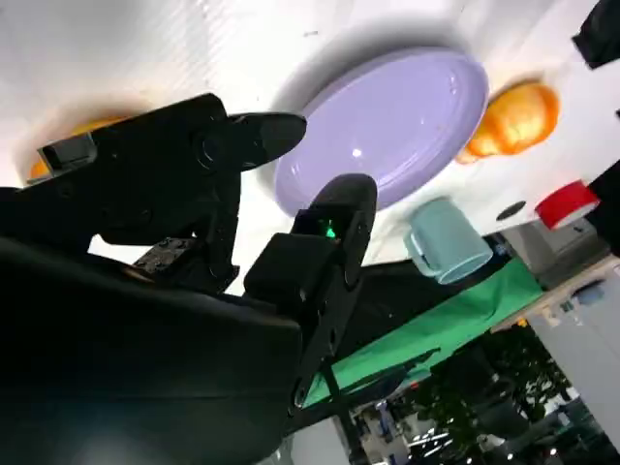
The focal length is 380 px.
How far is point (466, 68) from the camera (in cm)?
27.8
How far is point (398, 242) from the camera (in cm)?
59.3
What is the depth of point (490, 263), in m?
1.133
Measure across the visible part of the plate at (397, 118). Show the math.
Physical span: about 18.2 cm
Edge pixels: (277, 201), (480, 66)
Apparent span = sqrt((480 - 277)^2 + (201 - 66)^2) = 244 px
